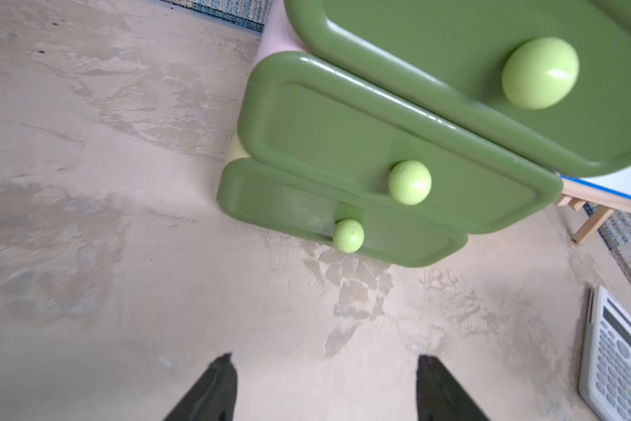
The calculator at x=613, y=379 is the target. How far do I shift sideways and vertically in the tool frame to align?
Right: 29.9cm, down: 21.5cm

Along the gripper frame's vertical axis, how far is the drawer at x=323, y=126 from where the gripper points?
Up: 5.2cm

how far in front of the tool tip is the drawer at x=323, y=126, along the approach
8.0cm

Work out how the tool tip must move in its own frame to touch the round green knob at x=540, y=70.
Right: 7.3cm, up: 7.8cm, forward: 5.1cm

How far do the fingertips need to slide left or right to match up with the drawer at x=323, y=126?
Left: 0.3cm

